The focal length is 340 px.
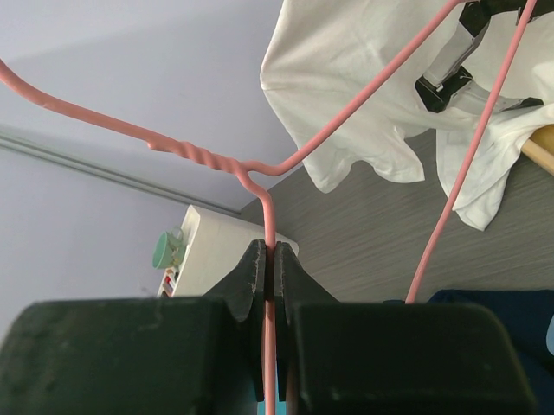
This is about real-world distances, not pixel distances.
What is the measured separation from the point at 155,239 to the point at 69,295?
0.264m

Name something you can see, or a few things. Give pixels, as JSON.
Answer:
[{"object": "shirt", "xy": [344, 101]}, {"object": "hanger wire", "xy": [199, 156]}]

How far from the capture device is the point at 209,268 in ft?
2.495

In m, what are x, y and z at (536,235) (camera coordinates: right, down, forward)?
(0.358, 0.040, 0.465)

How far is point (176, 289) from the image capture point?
73.3 cm

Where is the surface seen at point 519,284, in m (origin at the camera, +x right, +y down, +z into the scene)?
(0.335, 0.108, 0.464)

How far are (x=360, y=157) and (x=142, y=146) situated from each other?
2.150ft

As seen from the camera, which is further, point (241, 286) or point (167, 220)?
point (167, 220)

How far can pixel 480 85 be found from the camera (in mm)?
432

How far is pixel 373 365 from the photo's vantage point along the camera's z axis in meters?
0.030

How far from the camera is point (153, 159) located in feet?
3.109

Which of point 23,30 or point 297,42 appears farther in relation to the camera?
point 23,30

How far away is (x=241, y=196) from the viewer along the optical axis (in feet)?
3.706

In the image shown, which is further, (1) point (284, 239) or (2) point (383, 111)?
(1) point (284, 239)

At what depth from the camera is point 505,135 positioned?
0.480m

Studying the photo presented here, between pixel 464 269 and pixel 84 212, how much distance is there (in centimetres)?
90.5

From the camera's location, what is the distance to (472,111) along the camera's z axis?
47.0 centimetres

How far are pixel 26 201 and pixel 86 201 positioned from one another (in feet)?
0.445
